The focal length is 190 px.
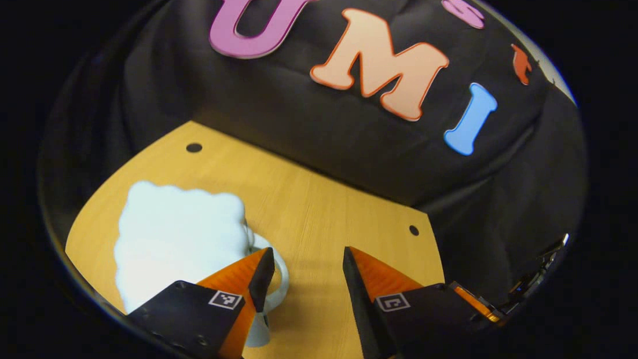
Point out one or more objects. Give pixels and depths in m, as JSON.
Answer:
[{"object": "yellow wood-grain table", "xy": [319, 213], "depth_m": 0.526}]

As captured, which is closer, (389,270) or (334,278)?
(389,270)

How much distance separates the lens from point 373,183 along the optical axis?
0.644m

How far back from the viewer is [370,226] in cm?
56.4

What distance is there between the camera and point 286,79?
413 millimetres

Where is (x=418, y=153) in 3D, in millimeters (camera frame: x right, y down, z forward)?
(316, -92, 520)

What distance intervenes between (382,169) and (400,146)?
0.115 meters

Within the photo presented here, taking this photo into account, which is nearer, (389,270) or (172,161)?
(389,270)

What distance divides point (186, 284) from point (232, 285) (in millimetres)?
27

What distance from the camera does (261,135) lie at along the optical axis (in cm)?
57.8

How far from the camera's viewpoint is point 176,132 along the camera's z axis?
1.687 feet

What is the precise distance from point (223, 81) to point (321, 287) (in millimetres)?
690

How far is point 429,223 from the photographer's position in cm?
72.0

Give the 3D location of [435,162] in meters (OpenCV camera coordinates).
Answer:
(0.393, -0.060, 0.536)

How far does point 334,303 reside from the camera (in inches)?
13.04

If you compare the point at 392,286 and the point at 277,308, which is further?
the point at 277,308

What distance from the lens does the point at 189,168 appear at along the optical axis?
0.441 m

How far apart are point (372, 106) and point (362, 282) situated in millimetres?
462
